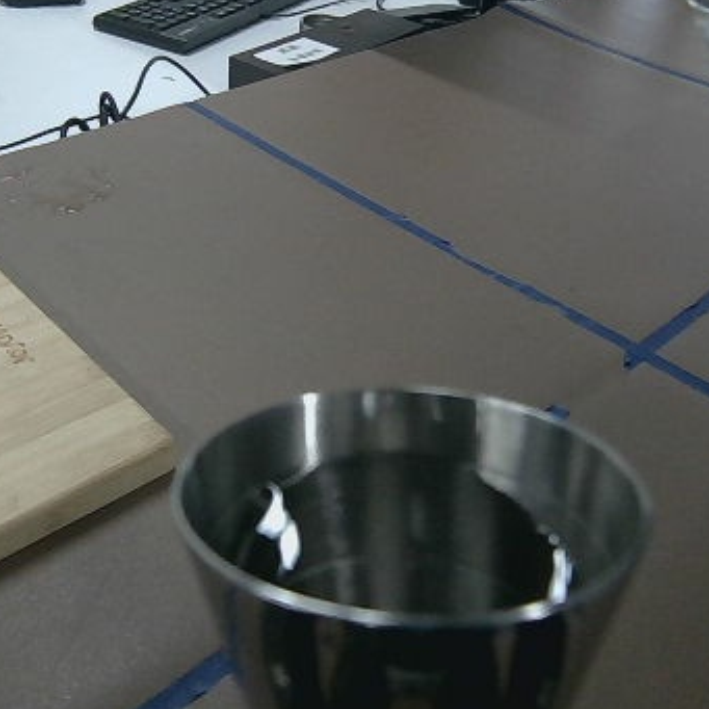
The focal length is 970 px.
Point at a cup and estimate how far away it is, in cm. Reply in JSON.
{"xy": [416, 556], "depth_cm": 12.4}
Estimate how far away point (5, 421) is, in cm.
41.3
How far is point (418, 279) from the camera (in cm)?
55.8
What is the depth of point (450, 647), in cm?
8.3
